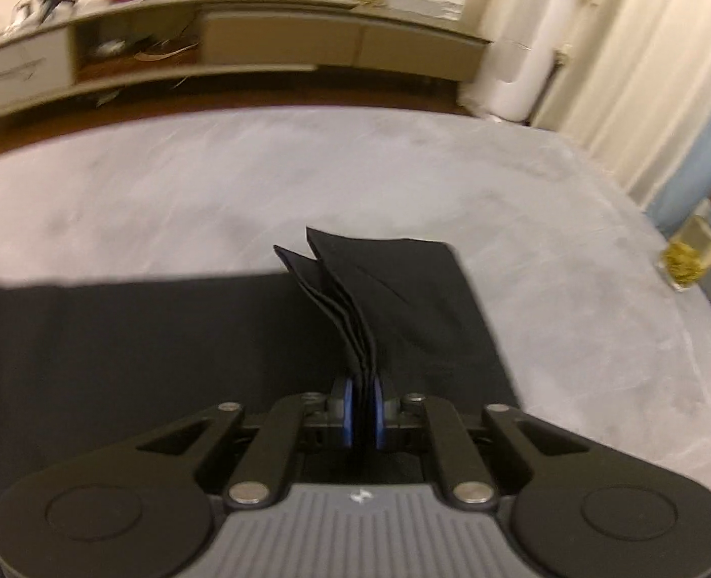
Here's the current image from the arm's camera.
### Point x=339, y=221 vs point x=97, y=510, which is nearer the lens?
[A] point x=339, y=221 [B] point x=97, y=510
B

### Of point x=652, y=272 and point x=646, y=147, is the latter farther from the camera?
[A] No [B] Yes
B

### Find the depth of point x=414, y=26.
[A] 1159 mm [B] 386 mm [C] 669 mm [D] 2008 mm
A

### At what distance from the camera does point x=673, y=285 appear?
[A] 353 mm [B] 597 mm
A

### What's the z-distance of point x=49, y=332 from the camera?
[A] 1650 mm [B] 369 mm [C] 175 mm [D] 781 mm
C

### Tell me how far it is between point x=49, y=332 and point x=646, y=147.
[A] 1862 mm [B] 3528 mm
A

